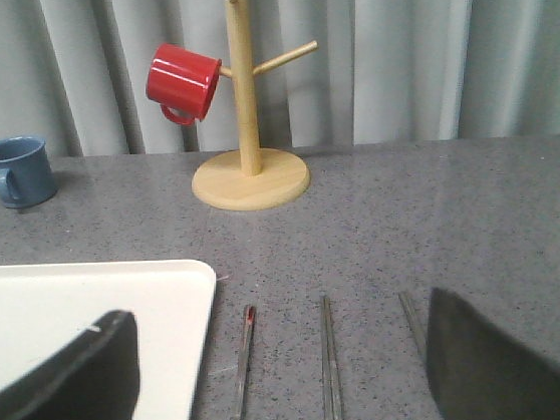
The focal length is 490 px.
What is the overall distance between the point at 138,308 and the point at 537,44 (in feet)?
1.91

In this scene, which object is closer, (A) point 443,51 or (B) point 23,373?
(B) point 23,373

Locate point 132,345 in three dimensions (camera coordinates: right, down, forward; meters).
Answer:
(-0.033, 0.030, 0.111)

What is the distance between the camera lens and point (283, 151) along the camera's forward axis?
66.8cm

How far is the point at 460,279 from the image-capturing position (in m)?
0.45

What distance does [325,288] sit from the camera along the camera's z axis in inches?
17.52

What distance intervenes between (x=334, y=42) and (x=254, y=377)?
455mm

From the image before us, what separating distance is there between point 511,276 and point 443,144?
0.28 m

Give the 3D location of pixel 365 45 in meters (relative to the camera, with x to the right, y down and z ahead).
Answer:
(0.109, -0.210, 0.632)

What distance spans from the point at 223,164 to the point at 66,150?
0.26 meters

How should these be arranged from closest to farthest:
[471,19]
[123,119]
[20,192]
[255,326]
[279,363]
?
1. [279,363]
2. [255,326]
3. [20,192]
4. [471,19]
5. [123,119]

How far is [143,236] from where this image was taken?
0.53 metres

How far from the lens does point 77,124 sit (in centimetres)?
69.8

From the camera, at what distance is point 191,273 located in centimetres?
46.7

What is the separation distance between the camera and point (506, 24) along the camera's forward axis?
63.6cm

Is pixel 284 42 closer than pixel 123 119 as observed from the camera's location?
Yes

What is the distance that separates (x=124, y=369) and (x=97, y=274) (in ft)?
1.30

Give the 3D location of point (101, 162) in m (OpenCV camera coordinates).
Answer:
(-0.251, -0.066, 0.695)

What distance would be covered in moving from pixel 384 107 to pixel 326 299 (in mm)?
344

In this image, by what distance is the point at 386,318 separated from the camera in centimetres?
41.1

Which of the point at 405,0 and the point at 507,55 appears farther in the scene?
the point at 507,55

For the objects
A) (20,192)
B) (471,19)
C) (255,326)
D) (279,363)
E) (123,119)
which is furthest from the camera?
(123,119)

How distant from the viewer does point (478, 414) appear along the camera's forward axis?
93mm
